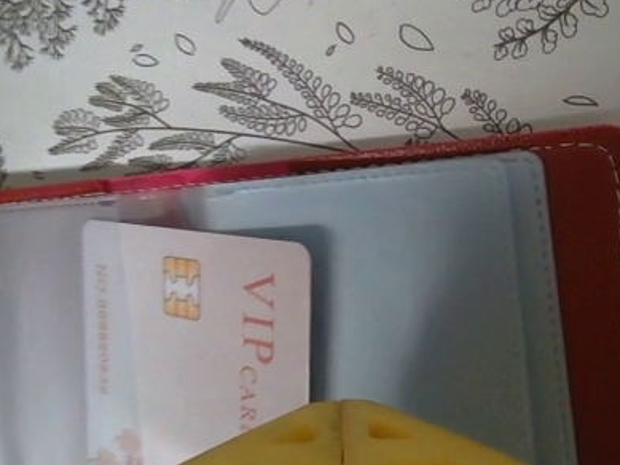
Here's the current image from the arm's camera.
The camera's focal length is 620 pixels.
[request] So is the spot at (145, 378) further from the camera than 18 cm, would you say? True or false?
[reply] False.
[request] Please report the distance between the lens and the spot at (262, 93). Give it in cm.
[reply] I'd estimate 11.9 cm.
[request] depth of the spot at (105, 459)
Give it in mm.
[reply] It's about 139 mm away.
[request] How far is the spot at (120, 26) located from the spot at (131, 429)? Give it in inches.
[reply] My estimate is 3.3 in.
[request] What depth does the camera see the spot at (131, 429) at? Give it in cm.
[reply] Depth: 13.4 cm.
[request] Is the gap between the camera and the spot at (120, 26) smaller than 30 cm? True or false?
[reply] True.
